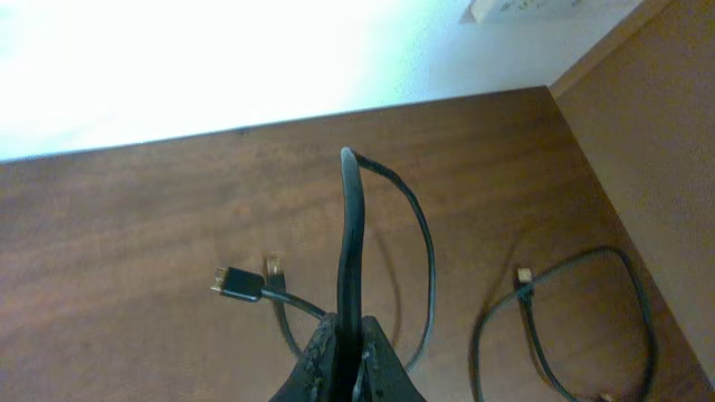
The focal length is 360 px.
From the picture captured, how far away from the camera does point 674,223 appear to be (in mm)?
428

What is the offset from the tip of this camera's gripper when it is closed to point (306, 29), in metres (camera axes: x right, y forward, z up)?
(-0.038, 0.196, 0.172)

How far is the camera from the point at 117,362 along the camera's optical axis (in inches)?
11.27

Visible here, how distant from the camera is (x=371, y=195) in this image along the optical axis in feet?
1.297

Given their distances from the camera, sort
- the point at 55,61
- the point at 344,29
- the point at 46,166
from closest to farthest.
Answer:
the point at 55,61 → the point at 344,29 → the point at 46,166

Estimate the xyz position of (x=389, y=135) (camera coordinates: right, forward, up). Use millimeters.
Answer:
(41, 430, 77)

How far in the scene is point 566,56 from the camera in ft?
1.537

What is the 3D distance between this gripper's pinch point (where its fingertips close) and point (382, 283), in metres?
0.273

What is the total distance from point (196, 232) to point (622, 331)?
1.557 feet

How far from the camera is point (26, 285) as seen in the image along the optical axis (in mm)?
290

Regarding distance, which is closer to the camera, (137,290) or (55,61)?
(55,61)

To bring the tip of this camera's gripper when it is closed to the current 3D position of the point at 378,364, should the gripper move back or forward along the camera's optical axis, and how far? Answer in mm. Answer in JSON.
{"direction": "back", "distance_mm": 29}

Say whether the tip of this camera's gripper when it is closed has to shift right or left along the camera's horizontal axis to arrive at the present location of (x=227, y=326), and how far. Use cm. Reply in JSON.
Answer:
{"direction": "left", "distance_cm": 11.0}

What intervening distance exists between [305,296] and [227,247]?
0.086 m

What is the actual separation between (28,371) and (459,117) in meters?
0.489

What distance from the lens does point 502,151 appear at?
464 mm

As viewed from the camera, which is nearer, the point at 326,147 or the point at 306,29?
the point at 306,29

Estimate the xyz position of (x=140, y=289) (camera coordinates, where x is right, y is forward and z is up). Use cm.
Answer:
(-18.4, 30.9, -7.7)

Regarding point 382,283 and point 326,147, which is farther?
point 326,147

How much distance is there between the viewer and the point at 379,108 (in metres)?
0.442

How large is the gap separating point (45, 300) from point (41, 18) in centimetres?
21.3

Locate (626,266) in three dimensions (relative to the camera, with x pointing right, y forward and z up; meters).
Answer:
(0.337, 0.445, -0.082)

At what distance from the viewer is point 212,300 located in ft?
1.048

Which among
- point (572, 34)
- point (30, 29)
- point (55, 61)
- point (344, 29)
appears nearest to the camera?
point (30, 29)

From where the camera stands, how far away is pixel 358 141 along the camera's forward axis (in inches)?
16.41

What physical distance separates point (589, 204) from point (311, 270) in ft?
1.216

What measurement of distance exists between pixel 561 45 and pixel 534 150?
130 mm
